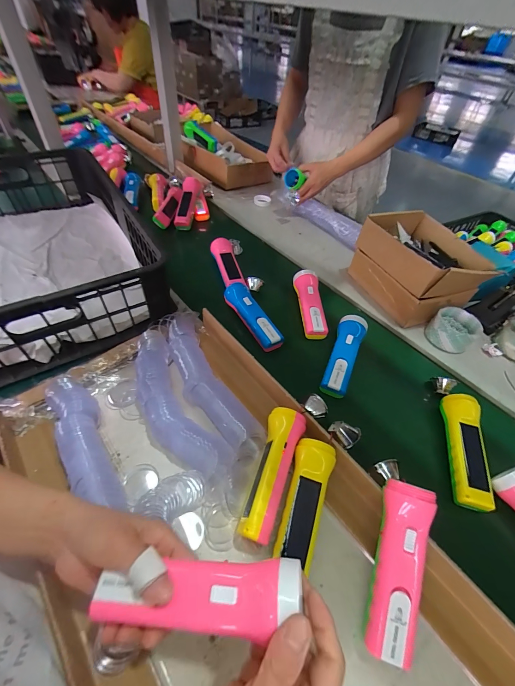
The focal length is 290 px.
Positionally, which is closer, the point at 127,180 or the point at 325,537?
the point at 325,537

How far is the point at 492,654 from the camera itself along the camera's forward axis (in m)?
0.300

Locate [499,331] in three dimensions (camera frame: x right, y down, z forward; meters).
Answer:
(0.508, -0.025, 0.618)

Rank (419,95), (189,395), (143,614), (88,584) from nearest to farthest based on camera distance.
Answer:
(143,614)
(88,584)
(189,395)
(419,95)

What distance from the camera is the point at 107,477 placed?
1.170 ft

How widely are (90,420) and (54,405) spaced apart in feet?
0.249

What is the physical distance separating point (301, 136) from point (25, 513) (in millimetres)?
1183

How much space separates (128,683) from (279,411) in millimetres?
298

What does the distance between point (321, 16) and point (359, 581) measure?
49.84 inches

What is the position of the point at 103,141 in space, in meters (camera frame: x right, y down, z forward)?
(-0.614, -0.805, 1.174)

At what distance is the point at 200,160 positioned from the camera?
1.047m

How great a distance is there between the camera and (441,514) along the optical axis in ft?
1.338

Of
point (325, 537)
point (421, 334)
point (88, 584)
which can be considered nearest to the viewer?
point (88, 584)

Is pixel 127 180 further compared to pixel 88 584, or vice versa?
pixel 127 180

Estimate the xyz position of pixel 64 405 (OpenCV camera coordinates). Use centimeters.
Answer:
(-27.5, 9.0, 41.9)

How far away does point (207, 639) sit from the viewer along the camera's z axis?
0.297 meters

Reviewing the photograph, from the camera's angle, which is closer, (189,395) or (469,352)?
(189,395)

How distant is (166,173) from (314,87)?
1.823 ft

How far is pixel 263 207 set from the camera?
0.950 m

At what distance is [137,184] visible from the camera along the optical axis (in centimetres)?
89.3

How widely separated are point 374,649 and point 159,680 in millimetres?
204

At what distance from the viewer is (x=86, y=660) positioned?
0.272 m

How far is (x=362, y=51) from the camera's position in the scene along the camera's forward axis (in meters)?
0.765
